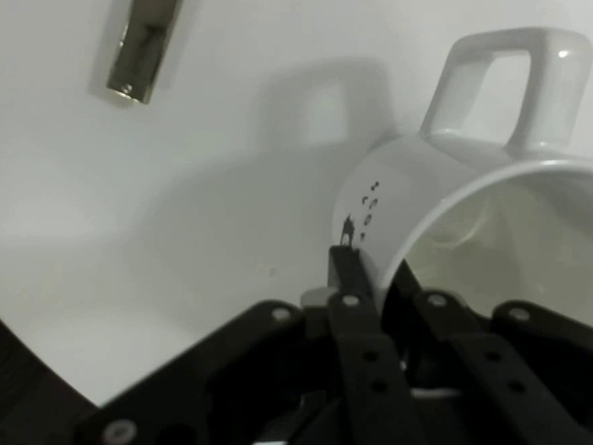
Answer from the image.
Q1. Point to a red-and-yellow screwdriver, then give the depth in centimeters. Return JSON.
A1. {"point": null, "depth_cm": null}

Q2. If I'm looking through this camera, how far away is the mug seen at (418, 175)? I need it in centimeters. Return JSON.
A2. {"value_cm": 15.8}

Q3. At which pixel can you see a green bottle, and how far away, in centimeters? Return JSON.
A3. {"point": null, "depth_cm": null}

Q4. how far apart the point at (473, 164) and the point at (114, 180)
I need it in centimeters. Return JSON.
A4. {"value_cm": 15.6}

